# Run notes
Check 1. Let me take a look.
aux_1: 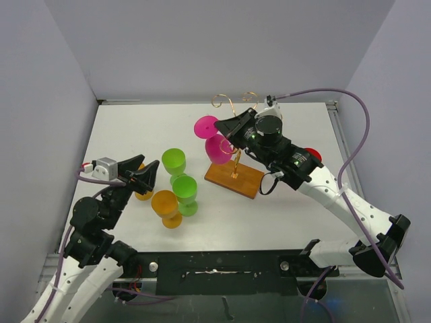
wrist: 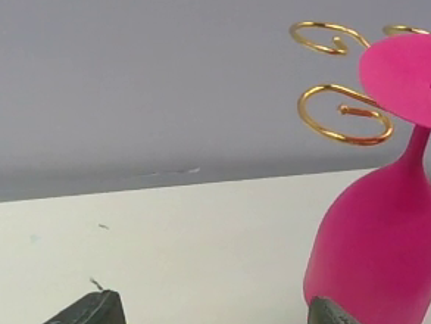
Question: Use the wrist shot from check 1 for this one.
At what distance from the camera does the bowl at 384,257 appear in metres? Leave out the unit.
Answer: 0.314

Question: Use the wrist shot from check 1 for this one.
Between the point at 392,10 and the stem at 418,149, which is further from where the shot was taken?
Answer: point at 392,10

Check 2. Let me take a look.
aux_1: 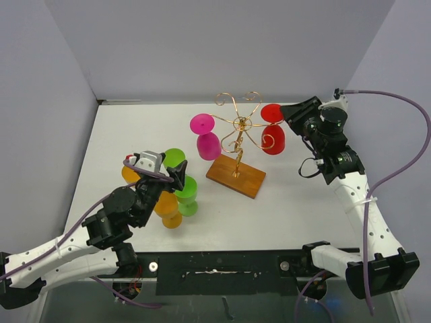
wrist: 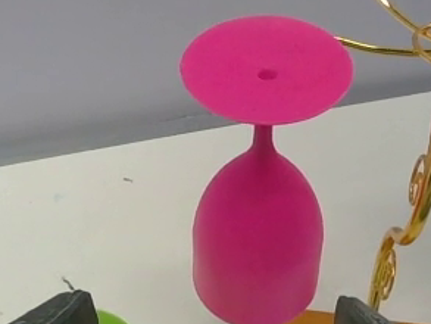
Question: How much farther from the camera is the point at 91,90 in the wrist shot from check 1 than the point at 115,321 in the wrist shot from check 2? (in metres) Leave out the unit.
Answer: 0.394

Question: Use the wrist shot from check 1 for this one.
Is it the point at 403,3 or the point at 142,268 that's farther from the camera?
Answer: point at 403,3

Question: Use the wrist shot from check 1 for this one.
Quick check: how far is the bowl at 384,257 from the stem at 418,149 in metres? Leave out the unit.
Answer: 0.061

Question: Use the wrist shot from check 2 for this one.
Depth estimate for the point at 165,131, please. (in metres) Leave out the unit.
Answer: 0.808

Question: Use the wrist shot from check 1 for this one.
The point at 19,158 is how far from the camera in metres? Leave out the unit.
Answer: 0.745

